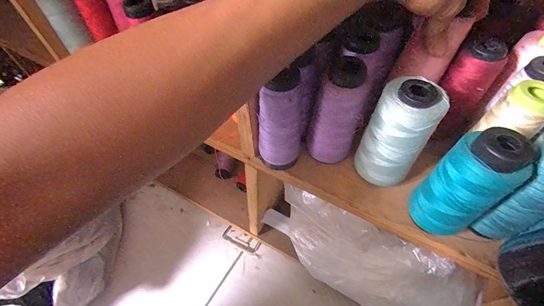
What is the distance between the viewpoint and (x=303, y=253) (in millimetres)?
433

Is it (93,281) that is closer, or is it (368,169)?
(368,169)

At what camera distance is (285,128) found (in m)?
0.258

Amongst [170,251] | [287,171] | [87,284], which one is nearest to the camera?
[287,171]

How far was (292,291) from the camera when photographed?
0.561m

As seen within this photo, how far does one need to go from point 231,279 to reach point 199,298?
0.072 m

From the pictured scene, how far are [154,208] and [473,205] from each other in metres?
0.656

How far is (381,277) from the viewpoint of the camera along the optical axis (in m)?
0.341

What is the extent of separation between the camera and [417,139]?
0.223 meters

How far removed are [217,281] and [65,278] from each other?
0.869ft

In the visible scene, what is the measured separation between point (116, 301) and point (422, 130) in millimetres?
640

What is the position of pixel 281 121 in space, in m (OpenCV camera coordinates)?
(0.009, -0.029, 0.250)

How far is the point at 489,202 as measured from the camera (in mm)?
198

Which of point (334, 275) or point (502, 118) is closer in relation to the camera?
point (502, 118)

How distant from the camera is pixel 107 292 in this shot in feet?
1.867

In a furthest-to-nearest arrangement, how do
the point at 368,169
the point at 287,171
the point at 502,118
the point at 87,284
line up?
the point at 87,284
the point at 287,171
the point at 368,169
the point at 502,118

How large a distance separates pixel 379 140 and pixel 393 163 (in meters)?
0.027

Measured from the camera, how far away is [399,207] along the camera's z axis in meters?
0.279

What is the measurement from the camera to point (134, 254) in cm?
61.6

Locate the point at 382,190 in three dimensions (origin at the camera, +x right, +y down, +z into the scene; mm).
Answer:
(119, 41, 291)

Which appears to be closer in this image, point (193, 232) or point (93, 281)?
point (93, 281)

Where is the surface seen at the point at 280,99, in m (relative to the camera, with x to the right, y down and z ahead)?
(0.008, -0.046, 0.233)

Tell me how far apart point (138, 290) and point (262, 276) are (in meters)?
0.261
